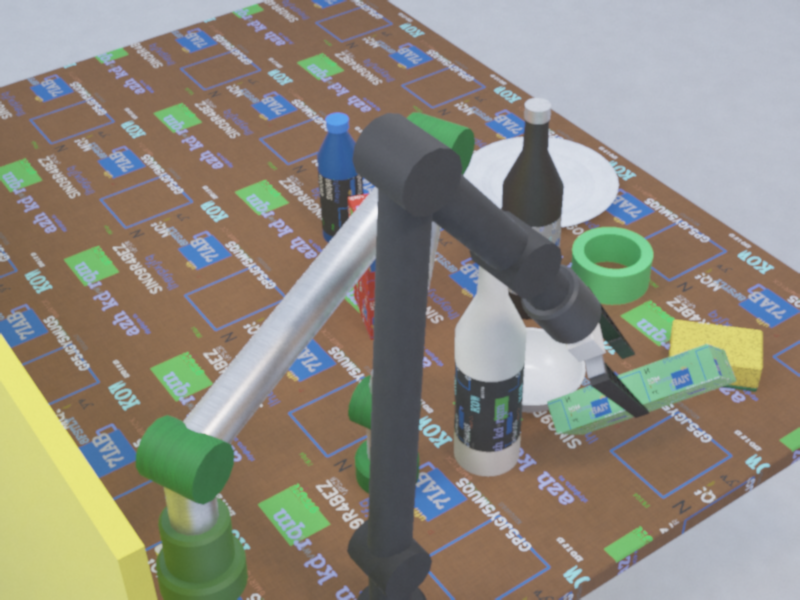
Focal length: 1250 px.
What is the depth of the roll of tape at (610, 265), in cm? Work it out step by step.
Real span ≈ 10.2 cm
Opposite edges: (572, 260), (650, 271)
Span in the image = √((650 − 572)² + (271 − 260)²) = 79 px
Depth = focal length × real span / span in the image = 1250 × 10.2 / 79 = 161.4 cm
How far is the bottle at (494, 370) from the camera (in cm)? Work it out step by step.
Real span ≈ 7.4 cm
Opposite edges: (455, 370), (524, 371)
Span in the image = √((524 − 455)² + (371 − 370)²) = 69 px
Depth = focal length × real span / span in the image = 1250 × 7.4 / 69 = 134.1 cm
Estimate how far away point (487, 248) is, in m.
1.040
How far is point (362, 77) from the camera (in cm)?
210.0
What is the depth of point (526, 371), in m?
1.546
